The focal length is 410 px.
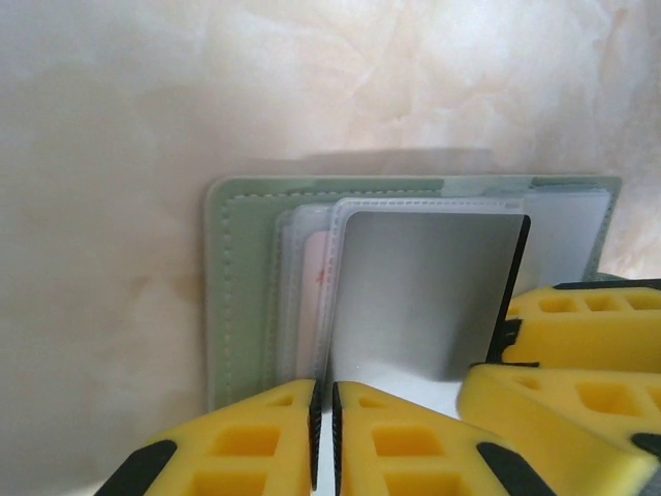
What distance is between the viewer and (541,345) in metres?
0.12

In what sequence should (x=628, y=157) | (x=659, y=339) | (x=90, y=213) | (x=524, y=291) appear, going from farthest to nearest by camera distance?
(x=628, y=157) → (x=524, y=291) → (x=659, y=339) → (x=90, y=213)

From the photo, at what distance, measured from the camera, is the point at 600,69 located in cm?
13.2

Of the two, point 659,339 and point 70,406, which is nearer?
point 70,406

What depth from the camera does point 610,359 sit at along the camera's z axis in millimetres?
113

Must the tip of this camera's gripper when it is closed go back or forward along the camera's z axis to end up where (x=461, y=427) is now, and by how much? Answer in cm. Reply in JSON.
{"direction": "back", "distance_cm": 2.5}

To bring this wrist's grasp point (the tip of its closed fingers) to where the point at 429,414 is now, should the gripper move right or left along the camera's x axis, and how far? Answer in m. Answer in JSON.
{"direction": "right", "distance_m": 0.018}

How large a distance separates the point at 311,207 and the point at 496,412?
0.06m

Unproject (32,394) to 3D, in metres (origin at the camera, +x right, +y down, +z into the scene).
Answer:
(-0.049, 0.024, 0.068)

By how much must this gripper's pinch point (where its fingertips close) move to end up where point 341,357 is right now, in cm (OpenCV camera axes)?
(0.3, -0.9, 0.3)

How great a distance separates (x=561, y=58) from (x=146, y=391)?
0.14m

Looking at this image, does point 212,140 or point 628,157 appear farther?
point 628,157

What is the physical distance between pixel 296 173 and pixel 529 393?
0.07 m

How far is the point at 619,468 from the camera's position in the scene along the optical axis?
70mm

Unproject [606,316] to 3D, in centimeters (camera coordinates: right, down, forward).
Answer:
(7.9, 1.8, 11.2)

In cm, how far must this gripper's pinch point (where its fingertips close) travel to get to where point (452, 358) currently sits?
4.2

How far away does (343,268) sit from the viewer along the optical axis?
0.292ft

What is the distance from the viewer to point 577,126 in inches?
5.32

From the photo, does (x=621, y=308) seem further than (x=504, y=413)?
Yes

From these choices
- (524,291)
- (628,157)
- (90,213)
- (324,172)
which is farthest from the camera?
(628,157)

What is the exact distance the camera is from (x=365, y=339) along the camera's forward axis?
0.323 feet

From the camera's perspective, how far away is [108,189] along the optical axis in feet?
0.21

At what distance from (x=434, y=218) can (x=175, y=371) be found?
0.216ft

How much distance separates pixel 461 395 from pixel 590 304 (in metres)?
0.05

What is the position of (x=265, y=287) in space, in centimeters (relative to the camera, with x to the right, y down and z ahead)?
(-1.2, 0.7, 8.4)

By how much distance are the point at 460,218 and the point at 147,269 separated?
70mm

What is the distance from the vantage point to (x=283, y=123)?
3.06 inches
